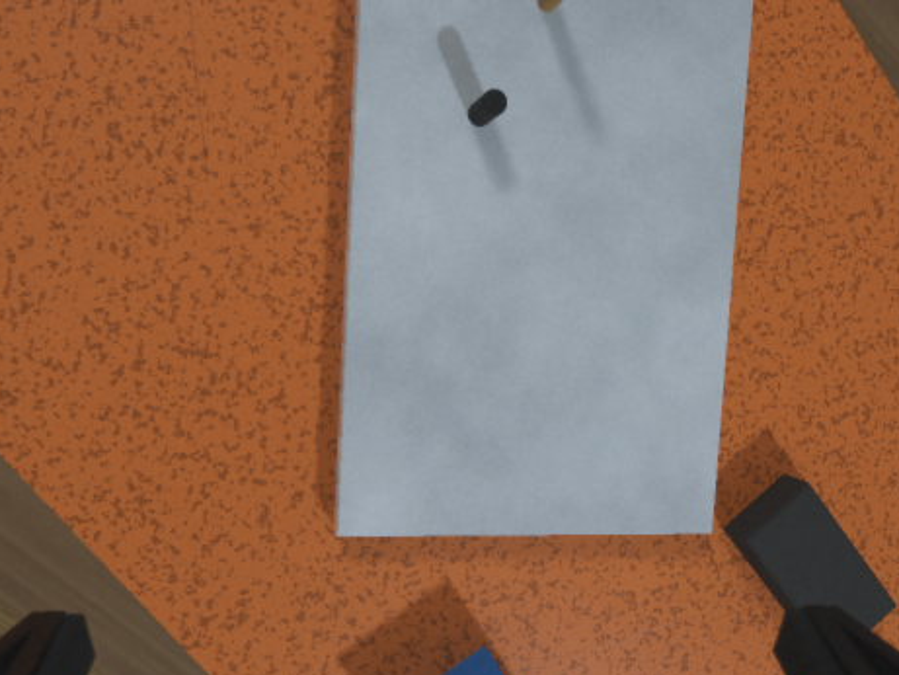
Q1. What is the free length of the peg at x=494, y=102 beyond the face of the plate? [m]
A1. 0.015

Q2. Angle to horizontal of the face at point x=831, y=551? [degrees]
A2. 0

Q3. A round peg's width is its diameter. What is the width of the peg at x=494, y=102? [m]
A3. 0.007

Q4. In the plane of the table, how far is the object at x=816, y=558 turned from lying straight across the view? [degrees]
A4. 51

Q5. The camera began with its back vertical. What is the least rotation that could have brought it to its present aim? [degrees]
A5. 76

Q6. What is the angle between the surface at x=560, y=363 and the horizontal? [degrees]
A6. 0

